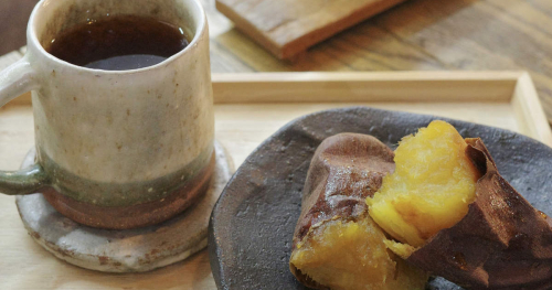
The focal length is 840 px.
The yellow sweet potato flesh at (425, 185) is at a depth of 0.366 m.
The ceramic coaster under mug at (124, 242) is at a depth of 0.412 m.
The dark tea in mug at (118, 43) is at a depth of 0.414 m.
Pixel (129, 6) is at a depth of 0.417 m.
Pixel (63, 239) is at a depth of 0.411 m.
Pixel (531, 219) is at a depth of 0.367 m.
